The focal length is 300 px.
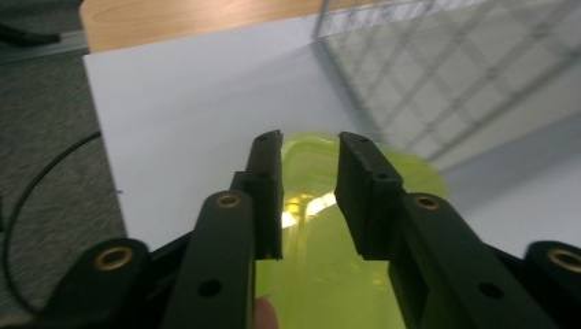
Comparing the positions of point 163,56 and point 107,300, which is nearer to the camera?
point 107,300

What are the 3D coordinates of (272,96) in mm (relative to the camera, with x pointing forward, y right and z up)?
(250, -16, 57)

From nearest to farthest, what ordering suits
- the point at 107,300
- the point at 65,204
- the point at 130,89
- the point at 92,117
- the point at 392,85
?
the point at 107,300 < the point at 130,89 < the point at 392,85 < the point at 65,204 < the point at 92,117

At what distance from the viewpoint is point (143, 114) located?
8.80 inches

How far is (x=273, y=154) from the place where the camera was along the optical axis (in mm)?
97

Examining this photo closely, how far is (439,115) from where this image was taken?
25.8 centimetres

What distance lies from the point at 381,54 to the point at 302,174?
144 mm

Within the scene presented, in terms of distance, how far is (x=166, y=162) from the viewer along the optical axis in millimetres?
213

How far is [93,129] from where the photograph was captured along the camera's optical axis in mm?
889

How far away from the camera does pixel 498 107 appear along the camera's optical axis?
0.275 metres

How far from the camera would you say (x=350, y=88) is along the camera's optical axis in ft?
0.853

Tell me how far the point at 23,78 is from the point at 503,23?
1.214m

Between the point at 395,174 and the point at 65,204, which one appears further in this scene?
the point at 65,204

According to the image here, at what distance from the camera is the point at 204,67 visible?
0.819ft

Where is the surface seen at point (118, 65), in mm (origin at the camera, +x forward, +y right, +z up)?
(237, -138, 80)

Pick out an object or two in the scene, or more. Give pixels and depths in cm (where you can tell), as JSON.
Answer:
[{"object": "wire basket", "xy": [465, 76]}, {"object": "green container", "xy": [311, 288], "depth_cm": 19.5}]

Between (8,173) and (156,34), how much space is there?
0.850 m

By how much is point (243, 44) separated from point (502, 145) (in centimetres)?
25.5
